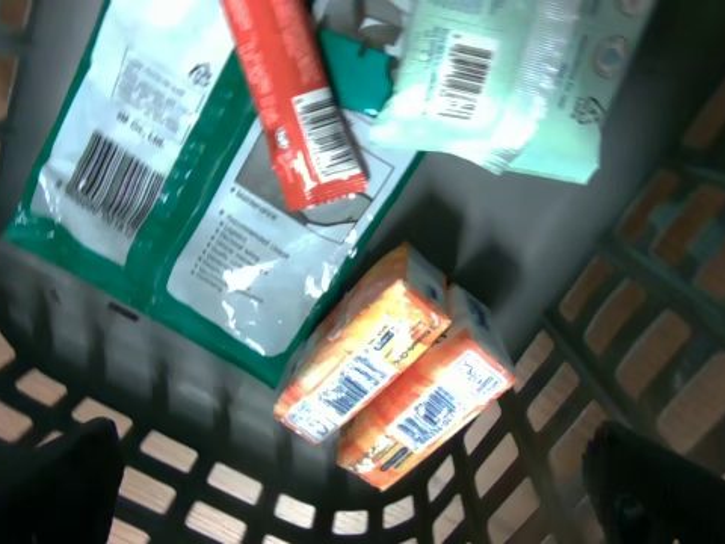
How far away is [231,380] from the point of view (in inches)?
9.80

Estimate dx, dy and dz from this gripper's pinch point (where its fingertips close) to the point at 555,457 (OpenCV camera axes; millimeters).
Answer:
(68, 28, 70)

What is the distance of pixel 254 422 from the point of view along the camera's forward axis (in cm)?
25.9

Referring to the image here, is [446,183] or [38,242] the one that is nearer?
[446,183]

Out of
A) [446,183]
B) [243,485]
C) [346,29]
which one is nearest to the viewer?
[346,29]

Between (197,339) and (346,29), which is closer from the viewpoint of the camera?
(346,29)

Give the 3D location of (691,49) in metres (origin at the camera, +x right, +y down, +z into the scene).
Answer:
(0.113, -0.077, 0.170)

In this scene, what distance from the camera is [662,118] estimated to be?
18.0 cm

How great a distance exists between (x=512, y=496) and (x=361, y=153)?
0.138 m

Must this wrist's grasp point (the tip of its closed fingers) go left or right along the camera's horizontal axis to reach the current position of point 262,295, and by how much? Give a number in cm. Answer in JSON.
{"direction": "left", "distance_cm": 4.2}

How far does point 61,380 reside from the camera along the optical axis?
0.798 feet

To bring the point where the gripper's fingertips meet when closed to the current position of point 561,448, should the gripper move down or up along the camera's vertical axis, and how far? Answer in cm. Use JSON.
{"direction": "down", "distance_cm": 2.5}

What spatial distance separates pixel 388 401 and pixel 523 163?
0.103 m

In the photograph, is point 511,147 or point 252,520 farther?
point 252,520

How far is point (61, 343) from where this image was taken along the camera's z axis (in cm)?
24.8

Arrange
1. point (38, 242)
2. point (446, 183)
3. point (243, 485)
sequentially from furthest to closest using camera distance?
1. point (243, 485)
2. point (38, 242)
3. point (446, 183)

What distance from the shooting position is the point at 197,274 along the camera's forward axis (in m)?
0.218

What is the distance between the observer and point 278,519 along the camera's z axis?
24.2 centimetres

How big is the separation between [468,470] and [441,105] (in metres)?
0.148

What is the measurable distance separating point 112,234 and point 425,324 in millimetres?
146

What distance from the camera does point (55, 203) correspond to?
0.216 m

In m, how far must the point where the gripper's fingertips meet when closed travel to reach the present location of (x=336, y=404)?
0.094

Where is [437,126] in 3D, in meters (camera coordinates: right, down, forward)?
(0.027, -0.053, 0.178)

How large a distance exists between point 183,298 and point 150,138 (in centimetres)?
7.2

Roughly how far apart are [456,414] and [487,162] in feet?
0.310

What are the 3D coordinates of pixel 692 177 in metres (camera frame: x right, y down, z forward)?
(0.110, -0.031, 0.165)

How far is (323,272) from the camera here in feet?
0.704
